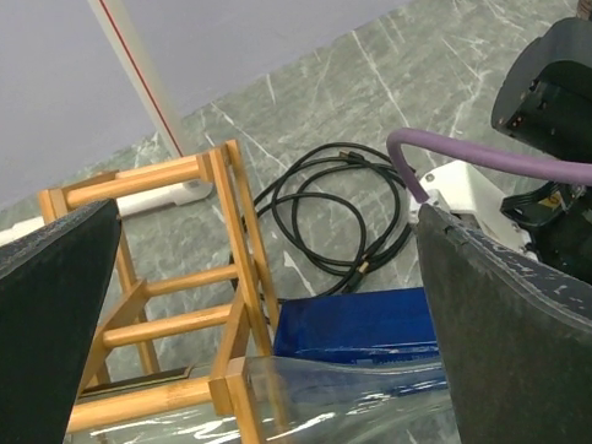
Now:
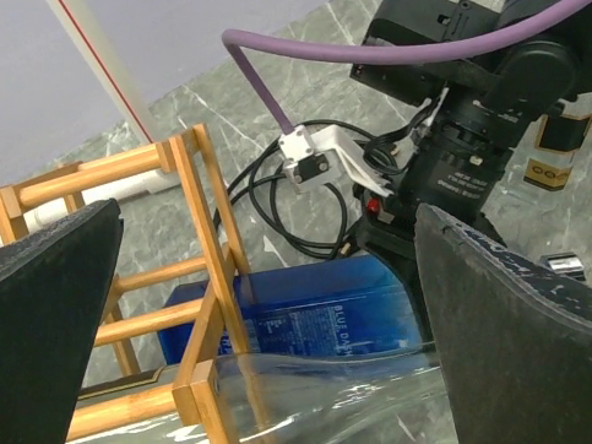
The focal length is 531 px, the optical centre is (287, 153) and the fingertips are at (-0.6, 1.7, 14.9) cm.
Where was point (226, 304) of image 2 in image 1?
[253, 310]
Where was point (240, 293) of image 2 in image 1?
[266, 303]
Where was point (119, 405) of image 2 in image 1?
[157, 393]
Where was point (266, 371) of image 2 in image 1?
[288, 374]
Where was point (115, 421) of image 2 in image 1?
[155, 407]
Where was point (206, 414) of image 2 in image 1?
[238, 405]
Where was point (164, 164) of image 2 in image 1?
[203, 176]
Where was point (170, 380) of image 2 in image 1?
[205, 374]
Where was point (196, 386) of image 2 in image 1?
[231, 379]
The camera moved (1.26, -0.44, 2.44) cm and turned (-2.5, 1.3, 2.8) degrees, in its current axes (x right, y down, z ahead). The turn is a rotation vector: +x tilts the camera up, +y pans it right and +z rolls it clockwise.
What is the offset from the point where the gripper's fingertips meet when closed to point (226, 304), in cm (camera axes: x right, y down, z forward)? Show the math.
Match in image 1: (253, 310)
Lens distortion: small
With the camera's turn undone = (253, 310) rotated by (2.5, -1.3, -2.8) degrees = (248, 287)
Parallax in x = 248 - 226 = 22 px
Pixels from centre = 248 - 287 = -39 px
Depth = (focal length * move right - pixels from centre * move ahead) / parallax = (531 * 1.26 - (-39) * 2.44) / 22 = (669.06 - (-95.16)) / 22 = 764.22 / 22 = 34.7 cm
Right of the camera = (x - centre x) * depth / focal length = (226 - 287) * 34.7 / 531 = -4.0 cm
Down from the camera = (y - centre y) * depth / focal length = (304 - 153) * 34.7 / 531 = 9.9 cm
Offset = (right, down, depth) - fingertips = (-4.0, 9.9, 34.7) - (-0.6, 1.7, 14.9) = (-3.4, 8.2, 19.8) cm
Between the fingers? no
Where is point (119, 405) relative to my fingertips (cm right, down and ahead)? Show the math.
Match in image 1: (157, 393)
Lens distortion: small
With the camera's turn undone = (157, 393) rotated by (2.5, -1.3, -2.8) degrees = (158, 373)
Parallax in x = 158 - 119 = 39 px
Pixels from centre = 158 - 287 = -129 px
Depth = (focal length * move right - pixels from centre * move ahead) / parallax = (531 * 1.26 - (-129) * 2.44) / 39 = (669.06 - (-314.76)) / 39 = 983.82 / 39 = 25.2 cm
Right of the camera ~ -8.1 cm
Down from the camera ~ 12.1 cm
Offset = (right, down, depth) - fingertips = (-8.1, 12.1, 25.2) - (-0.6, 1.7, 14.9) = (-7.5, 10.4, 10.3) cm
Between the fingers? no
